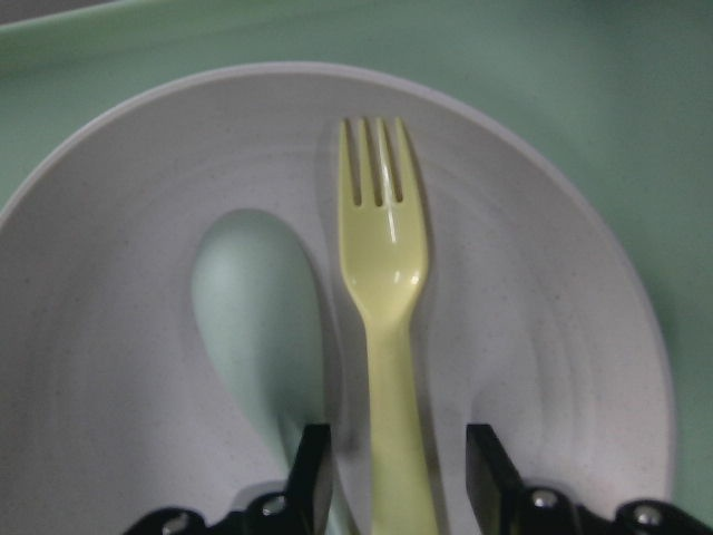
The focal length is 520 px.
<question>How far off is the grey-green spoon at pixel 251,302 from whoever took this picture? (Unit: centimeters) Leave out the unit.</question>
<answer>14.4</answer>
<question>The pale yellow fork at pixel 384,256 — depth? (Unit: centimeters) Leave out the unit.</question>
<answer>15.0</answer>
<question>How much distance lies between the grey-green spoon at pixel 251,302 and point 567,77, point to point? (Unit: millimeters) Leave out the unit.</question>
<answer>112</answer>
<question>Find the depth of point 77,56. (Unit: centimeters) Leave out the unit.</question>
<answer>16.1</answer>
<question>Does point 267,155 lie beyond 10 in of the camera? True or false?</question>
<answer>false</answer>
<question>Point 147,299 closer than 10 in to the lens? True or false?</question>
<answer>true</answer>
